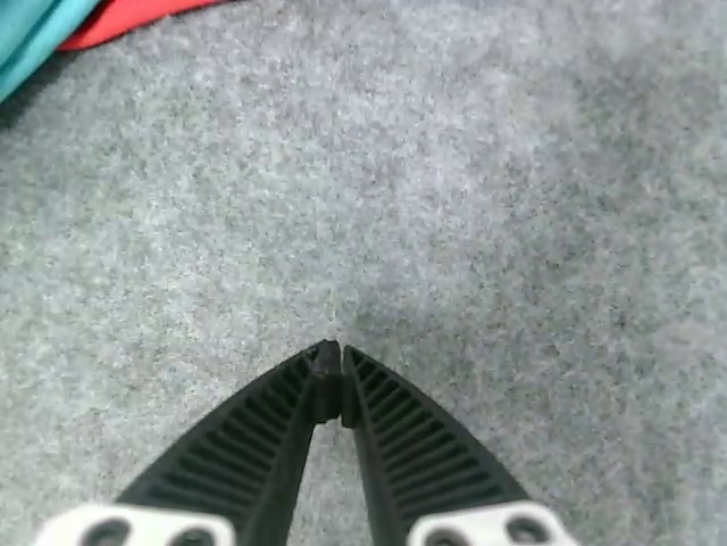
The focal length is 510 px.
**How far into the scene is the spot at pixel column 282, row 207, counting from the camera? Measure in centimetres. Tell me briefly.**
14.3 cm, roughly.

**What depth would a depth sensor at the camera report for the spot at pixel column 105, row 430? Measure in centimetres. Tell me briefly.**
Somewhere near 13.8 cm.

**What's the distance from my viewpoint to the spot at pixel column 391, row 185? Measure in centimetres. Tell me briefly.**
Close to 14.3 cm.

